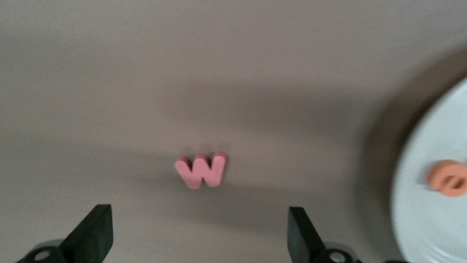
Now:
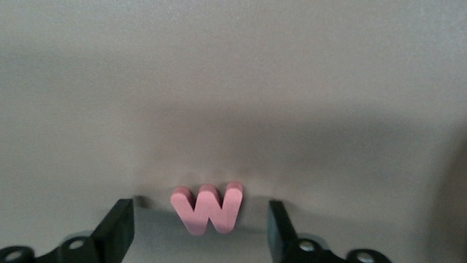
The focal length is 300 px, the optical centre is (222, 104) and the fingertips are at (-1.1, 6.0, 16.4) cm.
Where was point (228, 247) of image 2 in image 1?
[216, 195]
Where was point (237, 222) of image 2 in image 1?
[223, 178]
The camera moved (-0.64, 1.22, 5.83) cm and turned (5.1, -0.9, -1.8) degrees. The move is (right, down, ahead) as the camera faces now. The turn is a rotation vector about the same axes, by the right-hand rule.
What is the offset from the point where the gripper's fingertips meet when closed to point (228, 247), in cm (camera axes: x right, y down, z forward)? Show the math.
Match in image 1: (216, 195)
Lens distortion: small
Corrected for the turn = (216, 195) rotated by (-5.1, 0.9, 1.8) degrees = (217, 225)
Shift in y = 225 − 247 = -22 px
Pixels from centre = 225 − 104 = 121 px
Depth = (focal length × move down − pixels from centre × move ahead) ÷ shift = (300 × 1.22 − 121 × 5.83) ÷ (-22) = (366 − 705.43) ÷ (-22) = -339.43 ÷ (-22) = 15.4 cm
Right of the camera = (x − centre x) × depth ÷ focal length = (228 − 222) × 15.4 ÷ 300 = 0.3 cm
Down from the camera = (y − centre y) × depth ÷ focal length = (247 − 104) × 15.4 ÷ 300 = 7.3 cm
Offset = (right, down, depth) − fingertips = (0.3, 7.3, 15.4) − (-1.1, 6.0, 16.4) = (1.4, 1.3, -1.0) cm
Would the fingertips close on that exact spot? maybe
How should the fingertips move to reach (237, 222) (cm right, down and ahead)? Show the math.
Match in image 1: (223, 178)
Lens distortion: small
Corrected for the turn = (223, 178) rotated by (-5.1, 0.9, 1.8) degrees = (225, 207)
Shift in y = 207 − 222 = -15 px
Pixels from centre = 207 − 104 = 103 px
Depth = (focal length × move down − pixels from centre × move ahead) ÷ shift = (300 × 1.22 − 103 × 5.83) ÷ (-15) = (366 − 600.49) ÷ (-15) = -234.49 ÷ (-15) = 15.6 cm
Right of the camera = (x − centre x) × depth ÷ focal length = (237 − 222) × 15.6 ÷ 300 = 0.8 cm
Down from the camera = (y − centre y) × depth ÷ focal length = (222 − 104) × 15.6 ÷ 300 = 6.1 cm
Offset = (right, down, depth) − fingertips = (0.8, 6.1, 15.6) − (-1.1, 6.0, 16.4) = (1.9, 0.1, -0.8) cm
Would the fingertips close on that exact spot? yes
